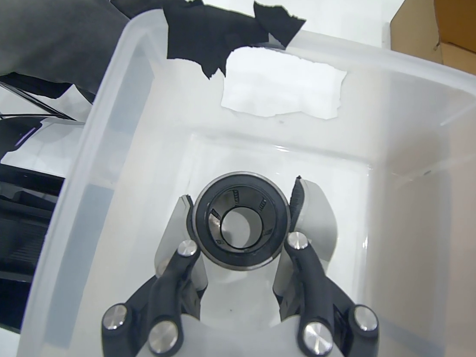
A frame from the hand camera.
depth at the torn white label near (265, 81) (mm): 122
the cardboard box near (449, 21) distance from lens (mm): 196
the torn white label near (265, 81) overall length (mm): 71
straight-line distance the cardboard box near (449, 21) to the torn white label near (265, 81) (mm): 256
